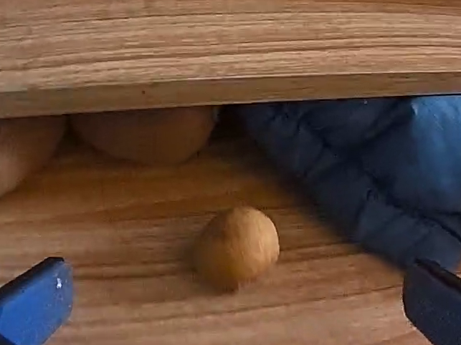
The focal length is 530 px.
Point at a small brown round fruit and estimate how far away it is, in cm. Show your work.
Position in the image: (236, 248)
Edges: (194, 271), (274, 224)
Size in the image = sqrt((274 - 194)**2 + (271 - 224)**2) = 93 px
Actual size ~ 3.2 cm
Depth = focal length * actual size / size in the image = 530 * 3.2 / 93 = 18.2 cm
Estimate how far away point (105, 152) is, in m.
0.198
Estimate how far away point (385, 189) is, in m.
0.186
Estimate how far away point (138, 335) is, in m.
0.166
